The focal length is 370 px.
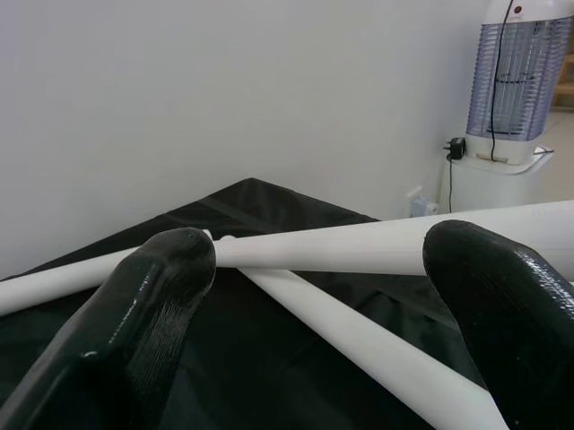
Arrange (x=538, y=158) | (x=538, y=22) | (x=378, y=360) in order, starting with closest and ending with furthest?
(x=378, y=360), (x=538, y=22), (x=538, y=158)

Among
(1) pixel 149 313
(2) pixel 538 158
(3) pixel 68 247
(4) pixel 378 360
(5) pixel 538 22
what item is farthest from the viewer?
(2) pixel 538 158

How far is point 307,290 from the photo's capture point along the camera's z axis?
0.881 ft

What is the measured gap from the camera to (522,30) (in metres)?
0.81

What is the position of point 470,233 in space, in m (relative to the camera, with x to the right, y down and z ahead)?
(0.041, 0.004, 0.083)

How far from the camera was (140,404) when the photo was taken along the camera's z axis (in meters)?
0.06

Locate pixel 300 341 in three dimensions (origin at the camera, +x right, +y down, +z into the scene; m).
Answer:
(0.006, 0.094, 0.267)

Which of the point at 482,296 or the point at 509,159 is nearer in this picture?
the point at 482,296

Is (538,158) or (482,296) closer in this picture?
(482,296)

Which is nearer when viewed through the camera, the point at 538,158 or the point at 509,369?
the point at 509,369

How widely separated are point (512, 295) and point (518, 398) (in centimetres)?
1.9

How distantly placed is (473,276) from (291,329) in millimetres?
216

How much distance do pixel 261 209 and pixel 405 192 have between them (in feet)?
2.04

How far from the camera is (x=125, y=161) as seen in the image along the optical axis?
43.7 centimetres

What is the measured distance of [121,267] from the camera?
7.2 centimetres

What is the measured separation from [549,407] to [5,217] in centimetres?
45.1

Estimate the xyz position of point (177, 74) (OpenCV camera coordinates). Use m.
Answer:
(-0.142, -0.174, 0.450)

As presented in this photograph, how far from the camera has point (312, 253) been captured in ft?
0.79

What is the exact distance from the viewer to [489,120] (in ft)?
3.15

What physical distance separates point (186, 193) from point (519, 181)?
2.912 ft

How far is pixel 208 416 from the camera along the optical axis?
225mm

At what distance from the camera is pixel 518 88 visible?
2.865ft

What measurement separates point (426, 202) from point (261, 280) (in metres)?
0.89
